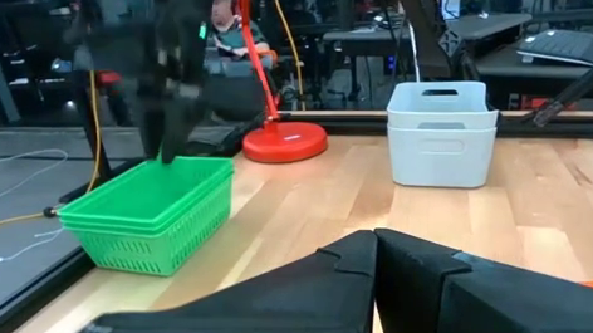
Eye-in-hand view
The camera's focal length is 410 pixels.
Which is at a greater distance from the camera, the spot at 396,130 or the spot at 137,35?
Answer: the spot at 396,130
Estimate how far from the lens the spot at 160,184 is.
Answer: 0.509m
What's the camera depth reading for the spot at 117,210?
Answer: 0.455m
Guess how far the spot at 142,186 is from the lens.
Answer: 0.489m
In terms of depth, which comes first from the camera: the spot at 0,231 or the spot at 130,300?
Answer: the spot at 130,300
